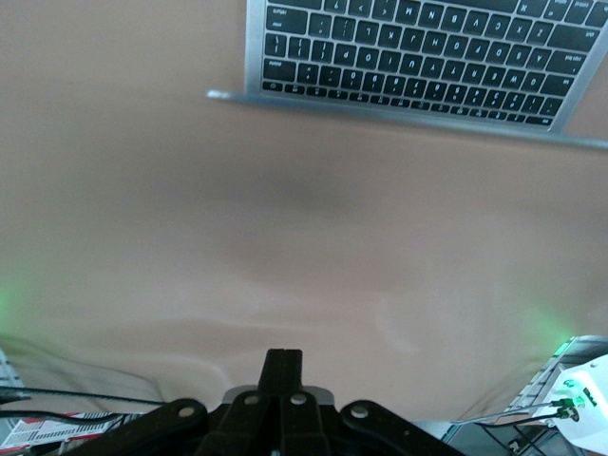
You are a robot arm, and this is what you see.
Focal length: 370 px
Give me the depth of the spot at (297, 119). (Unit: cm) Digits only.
33.0
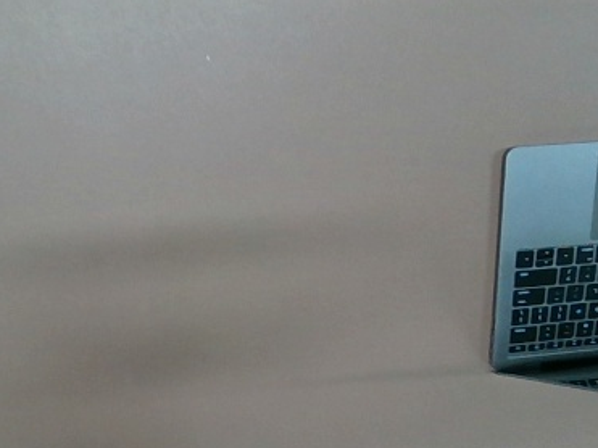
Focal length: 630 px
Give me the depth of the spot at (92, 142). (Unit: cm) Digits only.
49.0
